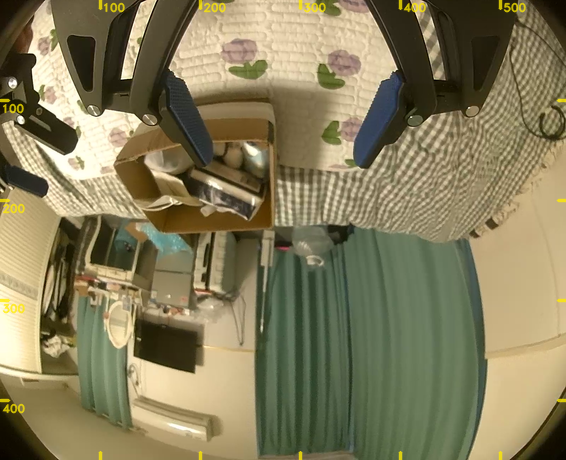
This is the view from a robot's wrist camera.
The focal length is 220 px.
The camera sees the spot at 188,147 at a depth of 9.1 centimeters.
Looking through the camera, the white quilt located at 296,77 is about 25.0 centimeters away.
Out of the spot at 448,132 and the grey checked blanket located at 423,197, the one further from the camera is the grey checked blanket located at 423,197.
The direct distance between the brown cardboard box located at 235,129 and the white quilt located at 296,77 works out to 12.0 centimeters.
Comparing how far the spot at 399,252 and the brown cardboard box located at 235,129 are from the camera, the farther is the spot at 399,252.
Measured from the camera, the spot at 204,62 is 22.4 centimeters away.
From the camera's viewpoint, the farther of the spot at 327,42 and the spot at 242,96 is the spot at 242,96.
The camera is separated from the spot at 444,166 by 32.7 centimeters.
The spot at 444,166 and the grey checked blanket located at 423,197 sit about 12.8 centimeters from each other.
